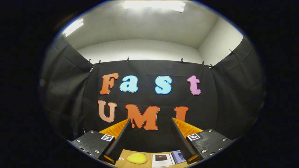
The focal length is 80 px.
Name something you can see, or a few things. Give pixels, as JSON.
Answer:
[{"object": "wooden table", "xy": [149, 163]}, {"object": "white booklet", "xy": [161, 160]}, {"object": "blue-covered booklet", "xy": [178, 156]}]

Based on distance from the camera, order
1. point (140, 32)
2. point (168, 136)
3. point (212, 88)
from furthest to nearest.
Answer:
point (140, 32) → point (212, 88) → point (168, 136)

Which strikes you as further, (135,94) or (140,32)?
(140,32)

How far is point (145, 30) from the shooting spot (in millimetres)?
1689

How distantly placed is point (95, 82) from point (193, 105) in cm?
136.6

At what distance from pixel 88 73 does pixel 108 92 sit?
2.175 feet

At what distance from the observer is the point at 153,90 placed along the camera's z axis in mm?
817

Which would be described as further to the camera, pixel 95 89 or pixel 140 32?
pixel 140 32

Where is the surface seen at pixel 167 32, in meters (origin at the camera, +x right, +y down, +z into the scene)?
(0.476, -1.899, 1.726)

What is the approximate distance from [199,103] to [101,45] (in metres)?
3.191

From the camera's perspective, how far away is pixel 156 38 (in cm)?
200.9

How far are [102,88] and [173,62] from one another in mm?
1040

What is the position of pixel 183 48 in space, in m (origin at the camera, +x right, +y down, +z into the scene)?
(1.040, -1.459, 2.079)

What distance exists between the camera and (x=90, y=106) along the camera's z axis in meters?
0.816

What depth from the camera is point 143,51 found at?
6.185ft

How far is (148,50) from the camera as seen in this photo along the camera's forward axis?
6.295ft

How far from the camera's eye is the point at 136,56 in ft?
5.959

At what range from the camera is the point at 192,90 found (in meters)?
0.790
